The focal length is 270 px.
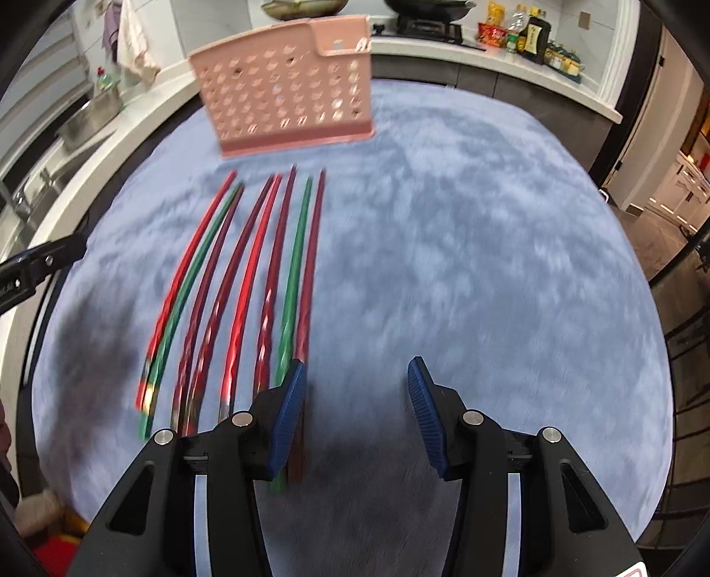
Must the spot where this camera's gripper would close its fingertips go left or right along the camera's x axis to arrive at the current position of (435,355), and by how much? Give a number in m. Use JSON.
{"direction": "right", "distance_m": 0.044}

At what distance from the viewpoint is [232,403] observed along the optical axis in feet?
0.46

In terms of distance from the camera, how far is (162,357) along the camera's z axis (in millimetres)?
154

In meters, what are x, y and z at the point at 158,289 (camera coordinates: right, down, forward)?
(-0.162, -0.008, 0.182)

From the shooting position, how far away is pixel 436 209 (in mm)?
201

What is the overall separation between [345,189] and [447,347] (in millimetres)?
150

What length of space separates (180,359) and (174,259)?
0.09m

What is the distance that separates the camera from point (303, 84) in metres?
0.20

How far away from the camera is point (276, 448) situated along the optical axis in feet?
0.24

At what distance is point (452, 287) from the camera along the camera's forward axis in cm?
16.9

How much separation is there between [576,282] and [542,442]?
0.16m

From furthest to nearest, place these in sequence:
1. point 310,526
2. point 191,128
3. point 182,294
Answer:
point 191,128 > point 182,294 > point 310,526

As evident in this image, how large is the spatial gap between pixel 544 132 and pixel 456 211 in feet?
1.01

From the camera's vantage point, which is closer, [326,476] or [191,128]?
[326,476]

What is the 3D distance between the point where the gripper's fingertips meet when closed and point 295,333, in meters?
0.05

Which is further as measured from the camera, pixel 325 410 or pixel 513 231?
pixel 513 231

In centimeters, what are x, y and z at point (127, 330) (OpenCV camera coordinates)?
(-18.6, 2.6, 16.4)

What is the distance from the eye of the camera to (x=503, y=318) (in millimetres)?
156

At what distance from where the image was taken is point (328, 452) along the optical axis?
0.13 metres

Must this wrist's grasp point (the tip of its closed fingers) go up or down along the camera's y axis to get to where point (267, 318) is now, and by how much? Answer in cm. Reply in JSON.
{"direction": "up", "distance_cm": 2.4}

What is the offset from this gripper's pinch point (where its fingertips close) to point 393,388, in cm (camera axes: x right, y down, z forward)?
(1.9, 1.2, 1.3)

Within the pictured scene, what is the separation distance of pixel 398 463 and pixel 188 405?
12.8cm

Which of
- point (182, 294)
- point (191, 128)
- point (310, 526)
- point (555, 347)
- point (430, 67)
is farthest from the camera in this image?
point (430, 67)

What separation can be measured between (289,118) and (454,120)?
0.20 metres

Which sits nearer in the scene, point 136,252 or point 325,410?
point 325,410

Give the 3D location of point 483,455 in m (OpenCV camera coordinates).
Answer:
(0.035, 0.043, 0.061)

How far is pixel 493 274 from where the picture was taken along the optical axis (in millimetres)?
172
